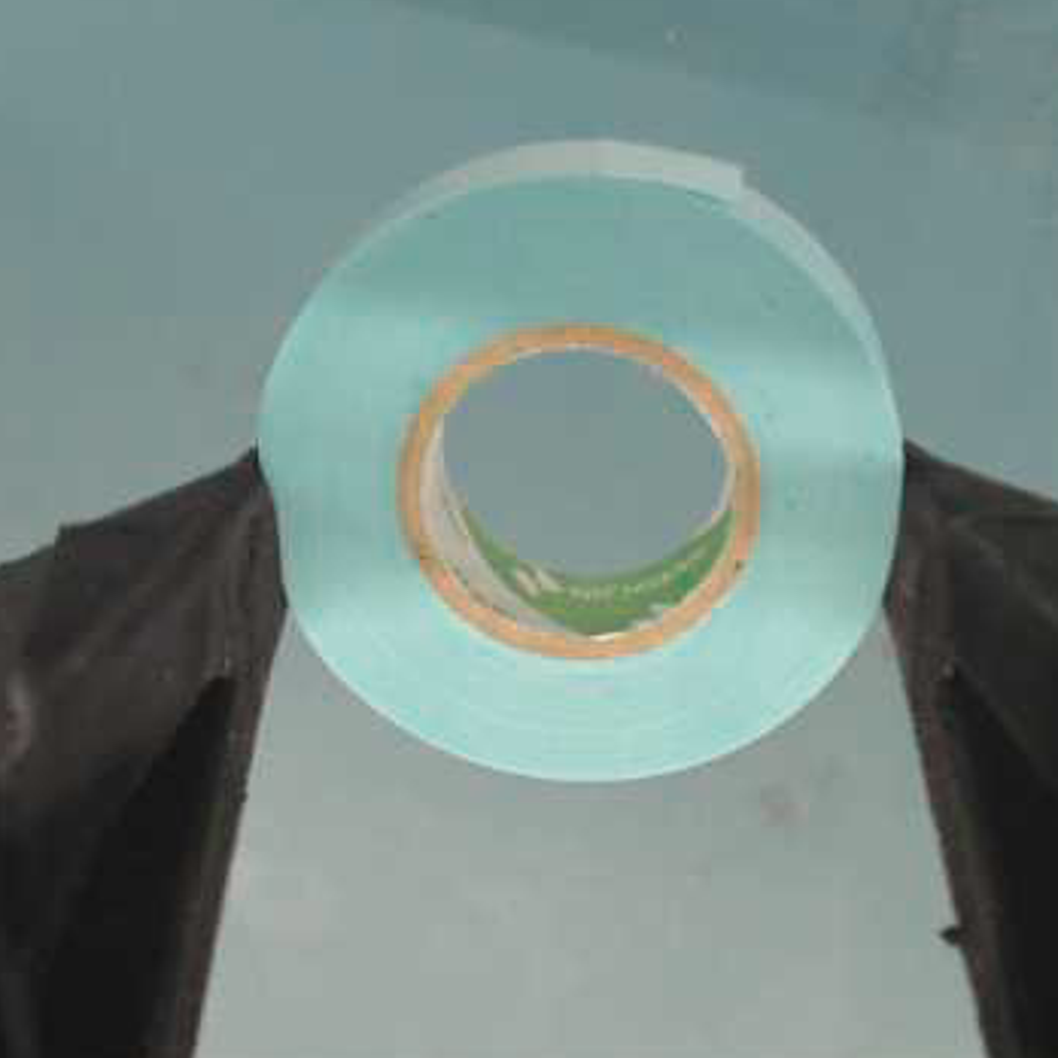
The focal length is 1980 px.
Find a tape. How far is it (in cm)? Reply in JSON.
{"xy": [636, 253], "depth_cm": 14.9}
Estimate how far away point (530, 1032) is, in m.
0.359
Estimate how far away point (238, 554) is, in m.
0.135
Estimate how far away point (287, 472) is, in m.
0.158
